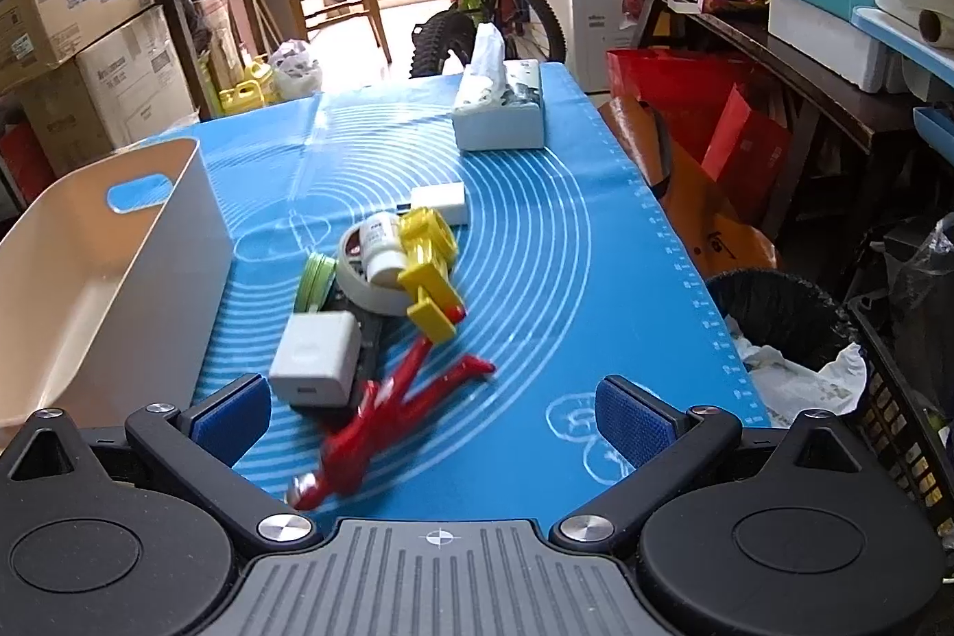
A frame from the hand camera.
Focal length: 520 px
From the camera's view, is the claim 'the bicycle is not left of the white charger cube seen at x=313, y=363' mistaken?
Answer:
no
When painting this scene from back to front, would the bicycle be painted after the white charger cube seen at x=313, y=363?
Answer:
no
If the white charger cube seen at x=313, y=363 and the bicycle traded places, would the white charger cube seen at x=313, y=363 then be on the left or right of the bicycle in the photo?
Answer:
right
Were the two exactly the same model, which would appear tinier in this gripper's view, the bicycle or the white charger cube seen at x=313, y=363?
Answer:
the bicycle
